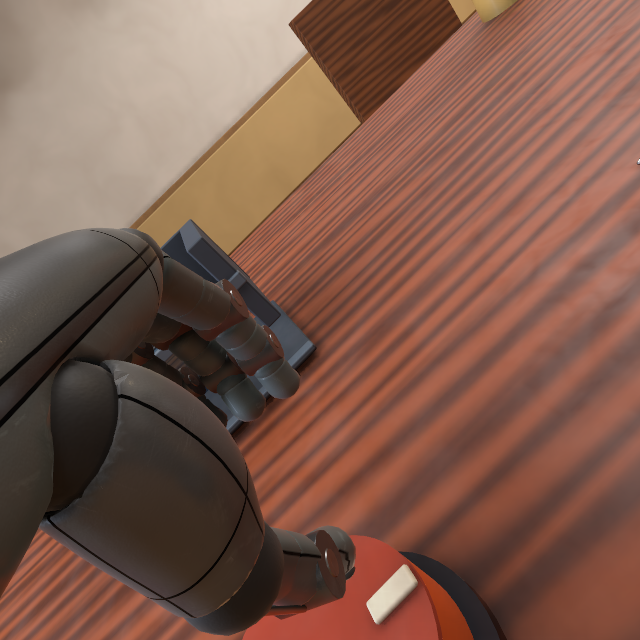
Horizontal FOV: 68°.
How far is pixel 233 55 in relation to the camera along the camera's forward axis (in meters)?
3.435

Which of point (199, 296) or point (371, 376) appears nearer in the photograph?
point (199, 296)

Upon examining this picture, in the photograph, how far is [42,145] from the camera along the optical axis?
3232 millimetres

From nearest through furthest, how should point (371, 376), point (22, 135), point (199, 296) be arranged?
point (199, 296) → point (371, 376) → point (22, 135)

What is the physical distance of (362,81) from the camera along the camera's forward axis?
166.5 cm

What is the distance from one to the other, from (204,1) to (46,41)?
107.4 cm

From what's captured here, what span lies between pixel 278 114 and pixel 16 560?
149.76 inches

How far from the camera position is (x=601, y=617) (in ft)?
0.566

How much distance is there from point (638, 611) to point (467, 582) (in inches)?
2.64

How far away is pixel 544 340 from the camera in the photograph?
27.9 centimetres

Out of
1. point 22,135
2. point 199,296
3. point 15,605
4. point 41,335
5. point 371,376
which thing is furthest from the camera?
point 22,135

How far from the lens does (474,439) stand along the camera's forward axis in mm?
264

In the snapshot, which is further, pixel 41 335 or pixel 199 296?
pixel 199 296

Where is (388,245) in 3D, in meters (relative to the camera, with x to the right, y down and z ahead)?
(0.075, -0.081, 0.518)

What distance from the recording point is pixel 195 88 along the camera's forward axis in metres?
3.418

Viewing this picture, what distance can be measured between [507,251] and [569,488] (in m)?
0.201

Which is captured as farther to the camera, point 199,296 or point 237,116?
point 237,116

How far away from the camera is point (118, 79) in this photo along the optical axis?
10.698 ft

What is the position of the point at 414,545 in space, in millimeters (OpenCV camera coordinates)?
(49, 116, 244)

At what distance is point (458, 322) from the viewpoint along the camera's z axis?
34.5 cm

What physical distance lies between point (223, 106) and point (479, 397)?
369.8 centimetres

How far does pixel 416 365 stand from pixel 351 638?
19.4cm

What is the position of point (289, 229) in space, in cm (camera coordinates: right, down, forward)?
(-5.5, -16.2, 84.9)
